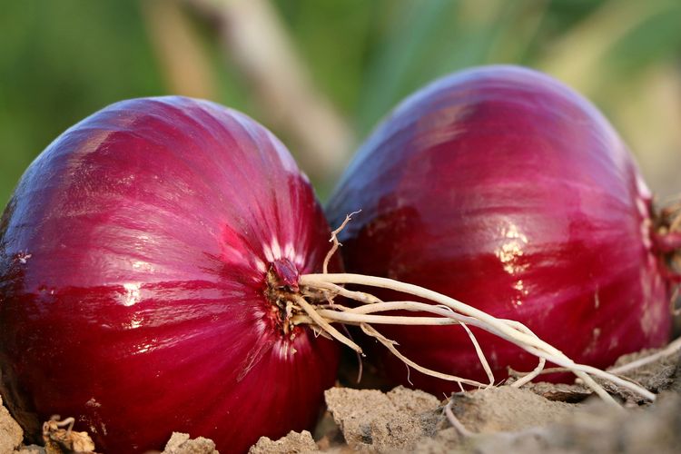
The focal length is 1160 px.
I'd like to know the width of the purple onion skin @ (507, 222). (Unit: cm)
8.0
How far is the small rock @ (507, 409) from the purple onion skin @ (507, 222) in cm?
5.5
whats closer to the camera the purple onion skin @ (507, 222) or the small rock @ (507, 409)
small rock
